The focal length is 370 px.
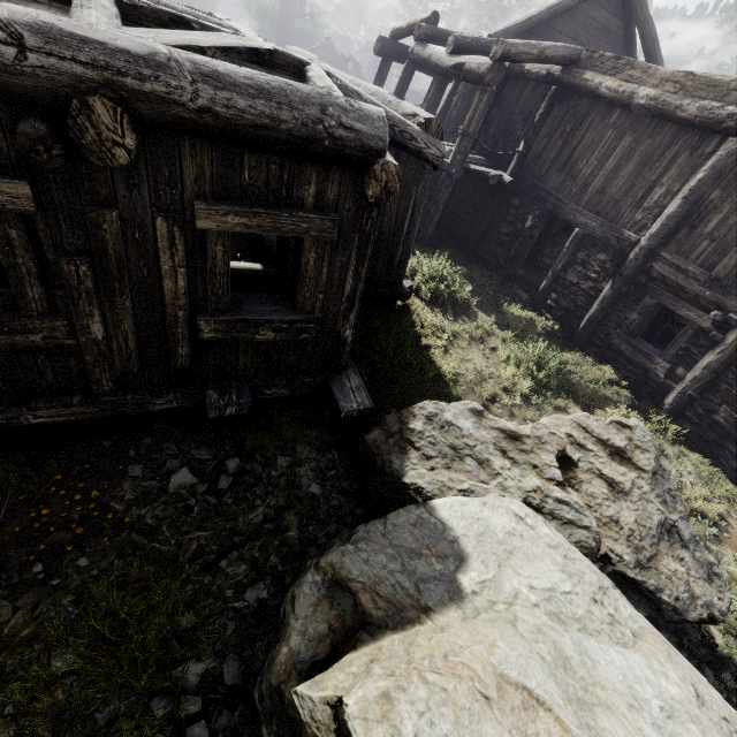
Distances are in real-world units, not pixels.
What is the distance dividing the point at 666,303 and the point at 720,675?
21.0 ft

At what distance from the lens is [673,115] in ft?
24.8

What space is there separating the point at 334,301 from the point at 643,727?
13.5 feet

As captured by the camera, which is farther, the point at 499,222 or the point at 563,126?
the point at 499,222

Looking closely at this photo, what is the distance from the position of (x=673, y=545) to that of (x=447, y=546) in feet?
9.47

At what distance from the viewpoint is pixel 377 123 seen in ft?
11.0

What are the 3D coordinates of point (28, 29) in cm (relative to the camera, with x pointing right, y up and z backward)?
(-202, 201, -219)

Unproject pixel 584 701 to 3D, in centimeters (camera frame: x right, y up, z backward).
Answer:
(121, -186, -206)

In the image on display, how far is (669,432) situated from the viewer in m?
7.40

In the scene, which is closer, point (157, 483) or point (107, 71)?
point (107, 71)

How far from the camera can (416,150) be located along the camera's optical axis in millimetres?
5984

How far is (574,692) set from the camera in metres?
2.08

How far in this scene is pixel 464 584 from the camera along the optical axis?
2.83 m

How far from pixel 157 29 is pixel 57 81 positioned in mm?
2025

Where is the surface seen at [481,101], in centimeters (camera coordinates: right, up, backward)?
(284, 669, -924)

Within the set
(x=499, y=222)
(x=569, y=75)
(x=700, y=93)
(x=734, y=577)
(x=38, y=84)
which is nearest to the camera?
(x=38, y=84)

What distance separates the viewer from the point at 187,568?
339cm

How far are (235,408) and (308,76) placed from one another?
409 cm

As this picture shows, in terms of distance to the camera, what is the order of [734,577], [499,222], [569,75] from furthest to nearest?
[499,222] → [569,75] → [734,577]

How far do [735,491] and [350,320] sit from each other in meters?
7.65

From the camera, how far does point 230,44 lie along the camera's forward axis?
148 inches

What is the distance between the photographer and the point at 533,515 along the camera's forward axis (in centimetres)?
354

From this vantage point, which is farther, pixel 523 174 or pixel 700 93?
pixel 523 174
